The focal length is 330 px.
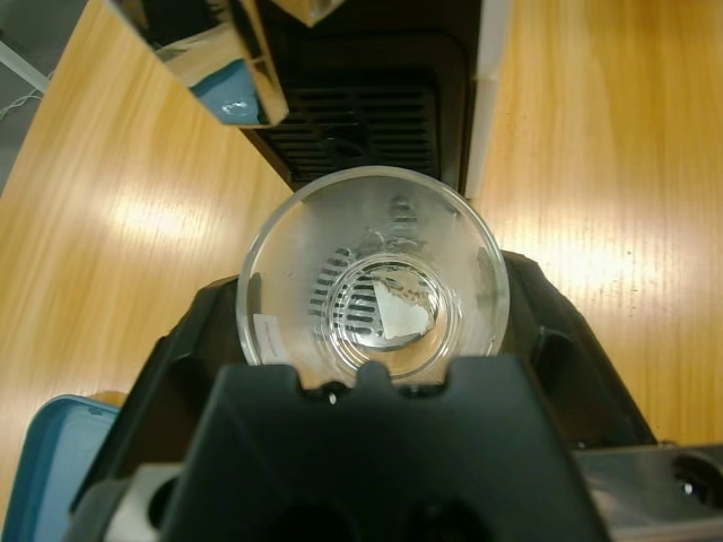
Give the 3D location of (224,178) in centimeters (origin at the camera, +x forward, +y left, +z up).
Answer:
(24.5, 10.6, 8.3)

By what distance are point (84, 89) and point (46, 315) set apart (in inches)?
8.50

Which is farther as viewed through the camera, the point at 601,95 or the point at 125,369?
the point at 125,369

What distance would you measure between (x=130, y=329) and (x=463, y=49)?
25.7cm

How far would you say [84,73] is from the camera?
312 millimetres

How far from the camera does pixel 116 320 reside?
0.238 metres

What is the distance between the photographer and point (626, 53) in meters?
0.202

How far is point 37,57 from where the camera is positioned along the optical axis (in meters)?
1.499

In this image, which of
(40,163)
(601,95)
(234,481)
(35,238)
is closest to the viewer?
(234,481)

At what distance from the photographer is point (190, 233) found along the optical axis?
0.240 metres

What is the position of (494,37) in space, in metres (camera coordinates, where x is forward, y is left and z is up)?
(0.082, -0.031, 0.063)

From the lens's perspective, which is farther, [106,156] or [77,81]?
[77,81]

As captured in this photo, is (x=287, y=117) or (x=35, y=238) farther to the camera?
(x=35, y=238)

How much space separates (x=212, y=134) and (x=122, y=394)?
0.197 meters

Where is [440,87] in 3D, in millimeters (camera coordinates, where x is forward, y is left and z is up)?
(96, -20, 59)

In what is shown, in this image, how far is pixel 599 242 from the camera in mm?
181

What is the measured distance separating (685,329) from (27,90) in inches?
95.71

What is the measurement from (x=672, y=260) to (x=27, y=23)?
2.804m

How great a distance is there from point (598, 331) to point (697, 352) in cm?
4.5

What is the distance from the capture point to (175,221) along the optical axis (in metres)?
0.246

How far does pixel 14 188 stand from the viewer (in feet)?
0.974

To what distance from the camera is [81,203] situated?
10.70 inches

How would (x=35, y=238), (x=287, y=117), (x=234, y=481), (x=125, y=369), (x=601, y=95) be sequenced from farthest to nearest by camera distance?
(x=35, y=238) → (x=125, y=369) → (x=601, y=95) → (x=287, y=117) → (x=234, y=481)
